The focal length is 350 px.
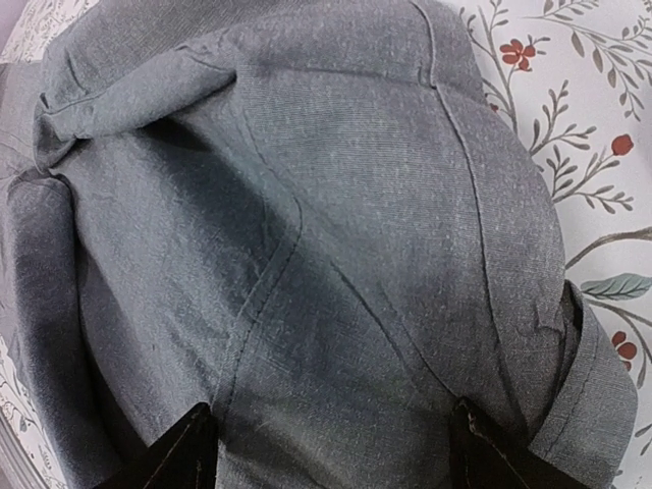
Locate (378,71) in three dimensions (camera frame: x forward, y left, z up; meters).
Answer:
(0.089, -0.014, 0.048)

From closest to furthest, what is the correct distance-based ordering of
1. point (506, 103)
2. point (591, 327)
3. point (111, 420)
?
point (591, 327)
point (506, 103)
point (111, 420)

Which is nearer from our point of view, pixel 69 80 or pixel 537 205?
pixel 537 205

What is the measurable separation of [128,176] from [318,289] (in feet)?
0.318

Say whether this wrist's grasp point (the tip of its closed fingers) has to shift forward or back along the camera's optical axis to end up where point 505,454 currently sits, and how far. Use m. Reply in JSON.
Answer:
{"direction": "back", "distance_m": 0.034}

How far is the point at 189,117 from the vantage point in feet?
0.396

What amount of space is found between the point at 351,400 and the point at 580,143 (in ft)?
0.355

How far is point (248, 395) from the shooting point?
0.097 m

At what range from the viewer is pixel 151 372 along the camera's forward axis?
117mm

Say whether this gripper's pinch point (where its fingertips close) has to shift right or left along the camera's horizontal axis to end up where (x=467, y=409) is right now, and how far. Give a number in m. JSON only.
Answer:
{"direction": "right", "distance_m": 0.036}

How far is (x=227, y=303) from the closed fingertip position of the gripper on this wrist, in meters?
0.048

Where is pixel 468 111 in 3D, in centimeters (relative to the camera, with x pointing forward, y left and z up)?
(8.4, -3.8, 3.5)

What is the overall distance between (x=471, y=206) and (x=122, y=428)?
15.9 centimetres

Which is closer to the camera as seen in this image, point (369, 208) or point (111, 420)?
point (369, 208)

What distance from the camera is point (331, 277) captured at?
0.332 ft

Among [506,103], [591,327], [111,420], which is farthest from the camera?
[111,420]

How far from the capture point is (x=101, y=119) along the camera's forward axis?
12.5 cm

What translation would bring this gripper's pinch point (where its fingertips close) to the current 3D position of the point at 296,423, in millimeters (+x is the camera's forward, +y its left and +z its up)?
(1, 11, -2)

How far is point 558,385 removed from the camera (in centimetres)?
7.7

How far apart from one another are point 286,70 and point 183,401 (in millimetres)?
114

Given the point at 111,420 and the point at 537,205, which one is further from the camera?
the point at 111,420

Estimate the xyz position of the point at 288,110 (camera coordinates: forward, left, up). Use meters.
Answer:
(0.093, 0.011, 0.037)

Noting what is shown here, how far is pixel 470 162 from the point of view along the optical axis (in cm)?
8.2

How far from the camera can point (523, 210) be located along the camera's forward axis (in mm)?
79

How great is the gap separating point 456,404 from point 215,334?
0.076 m

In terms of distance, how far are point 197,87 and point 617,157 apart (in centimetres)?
14.4

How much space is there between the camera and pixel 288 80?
0.304 feet
